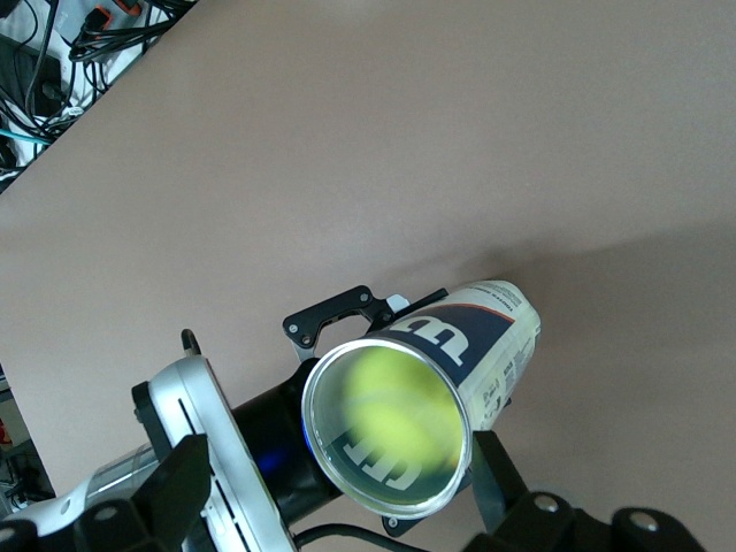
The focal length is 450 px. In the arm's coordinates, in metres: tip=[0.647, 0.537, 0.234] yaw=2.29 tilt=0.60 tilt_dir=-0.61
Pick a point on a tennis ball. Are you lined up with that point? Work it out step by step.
Tennis ball: at (399, 405)
Where the gripper would land if it went straight down: (384, 404)
Error right in the picture ≈ 0.007 m
Error up in the picture ≈ 0.000 m
Picture right, in the arm's axes = (cos(yaw), sin(yaw)) = (cos(2.29), sin(2.29)) = (-0.659, 0.752)
Picture up, in the arm's axes = (-sin(yaw), cos(yaw)) = (-0.752, -0.659)
Move = error right × picture right + error up × picture up = 0.007 × (-0.659, 0.752) + 0.000 × (-0.752, -0.659) = (-0.005, 0.005) m
Goal = tip + move = (0.647, 0.537) + (-0.005, 0.005) = (0.642, 0.542) m
Distance to move = √((-0.005)² + 0.005²) = 0.007 m
Lined up (within 0.02 m)? 0.007 < 0.02, so yes
